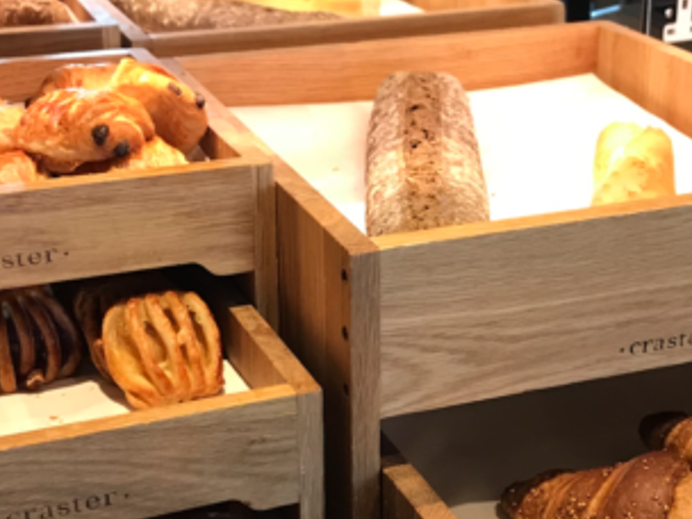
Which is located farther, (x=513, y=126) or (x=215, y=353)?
(x=513, y=126)

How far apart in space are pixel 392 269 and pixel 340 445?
0.56ft

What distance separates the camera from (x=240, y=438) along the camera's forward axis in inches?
40.8

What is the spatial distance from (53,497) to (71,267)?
0.63 feet

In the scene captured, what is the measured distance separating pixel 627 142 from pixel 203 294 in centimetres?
43

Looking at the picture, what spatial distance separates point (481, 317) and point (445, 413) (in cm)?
30

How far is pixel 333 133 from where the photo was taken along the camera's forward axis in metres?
1.46

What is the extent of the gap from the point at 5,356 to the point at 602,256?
0.48 m

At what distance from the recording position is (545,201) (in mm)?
1384

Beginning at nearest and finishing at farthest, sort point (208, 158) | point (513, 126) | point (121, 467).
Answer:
point (121, 467) < point (208, 158) < point (513, 126)

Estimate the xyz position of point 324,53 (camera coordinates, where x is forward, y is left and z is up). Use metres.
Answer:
(1.51, 0.02, 0.22)

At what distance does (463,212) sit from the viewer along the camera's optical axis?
3.85 ft

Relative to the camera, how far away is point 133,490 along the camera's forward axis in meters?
1.02

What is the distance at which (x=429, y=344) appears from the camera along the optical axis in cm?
107

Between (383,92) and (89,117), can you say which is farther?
(383,92)

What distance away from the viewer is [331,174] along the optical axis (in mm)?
1418

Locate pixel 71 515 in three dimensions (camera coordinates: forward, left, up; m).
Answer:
(1.01, 0.20, -0.18)

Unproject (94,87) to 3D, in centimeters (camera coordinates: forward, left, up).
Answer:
(121, 21, 15)

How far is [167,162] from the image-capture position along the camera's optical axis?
1.15 m

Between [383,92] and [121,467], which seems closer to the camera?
[121,467]

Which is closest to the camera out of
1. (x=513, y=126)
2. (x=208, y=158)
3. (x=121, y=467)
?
(x=121, y=467)

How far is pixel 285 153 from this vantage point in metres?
1.42

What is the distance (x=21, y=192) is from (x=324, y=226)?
23 centimetres
